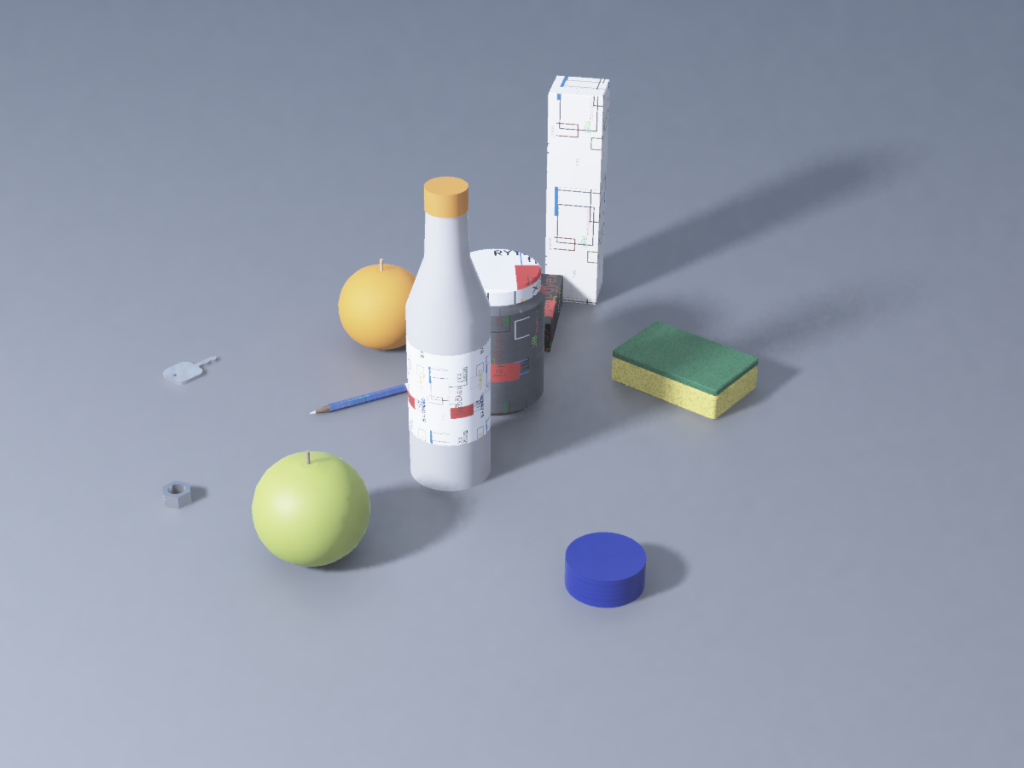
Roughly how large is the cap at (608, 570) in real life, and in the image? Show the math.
Real span ≈ 5.3 cm
Edges: (565, 570), (645, 570)
Apparent span = 645 - 565 = 80 px
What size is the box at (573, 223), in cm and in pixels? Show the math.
Real span ≈ 19.9 cm
Edges: (571, 302), (579, 78)
Apparent span = √((579 - 571)² + (302 - 78)²) = 224 px
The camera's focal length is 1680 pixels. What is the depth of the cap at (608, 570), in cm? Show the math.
Depth = focal length × real span / apparent span = 1680 × 5.3 / 80 = 111.3 cm
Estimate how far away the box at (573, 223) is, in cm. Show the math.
Depth = focal length × real span / apparent span = 1680 × 19.9 / 224 = 149.2 cm
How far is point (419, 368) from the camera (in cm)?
119.1
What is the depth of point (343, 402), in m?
1.328
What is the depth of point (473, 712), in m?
1.035
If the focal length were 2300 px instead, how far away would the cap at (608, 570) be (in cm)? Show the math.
Depth = focal length × real span / apparent span = 2300 × 5.3 / 80 = 152.4 cm
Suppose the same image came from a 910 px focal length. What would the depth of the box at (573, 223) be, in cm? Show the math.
Depth = focal length × real span / apparent span = 910 × 19.9 / 224 = 80.8 cm
